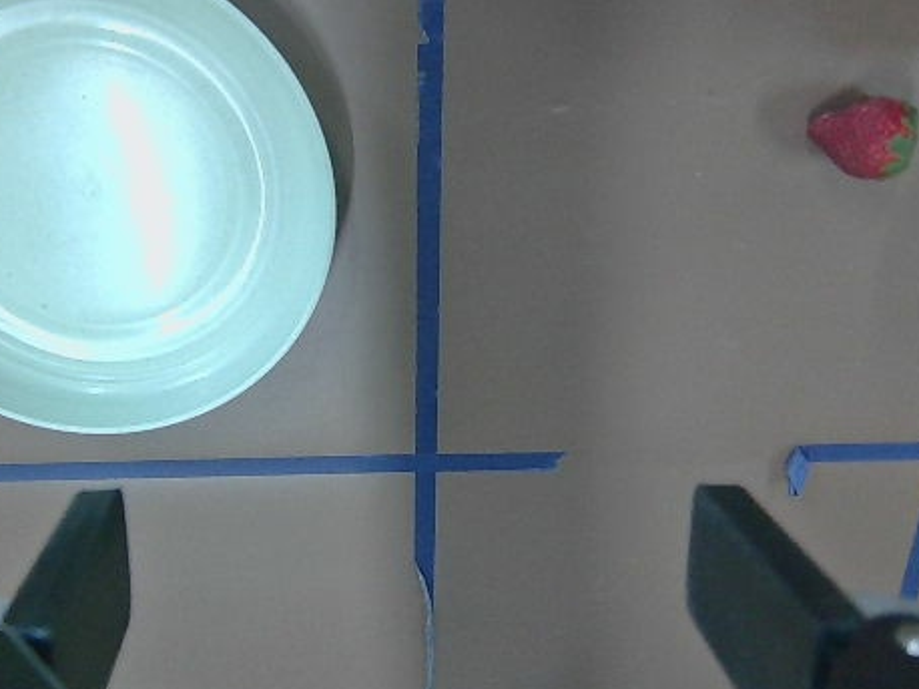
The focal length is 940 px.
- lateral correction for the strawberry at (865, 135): right by 6.9 in
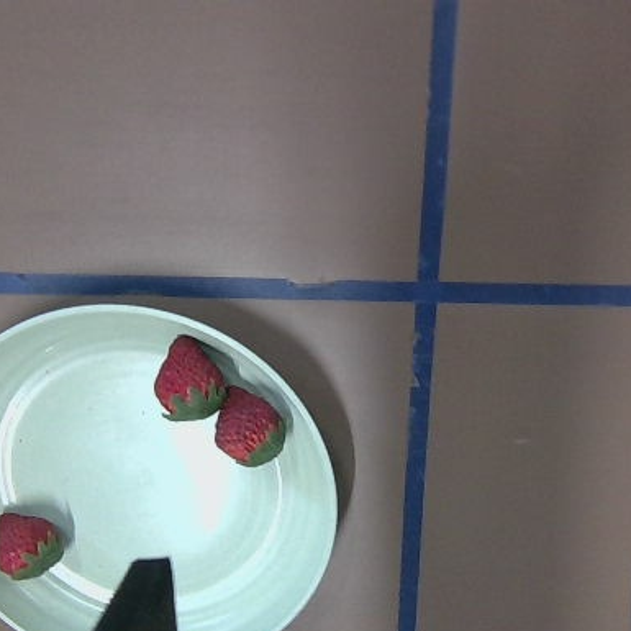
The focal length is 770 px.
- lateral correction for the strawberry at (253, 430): left by 2.3 in
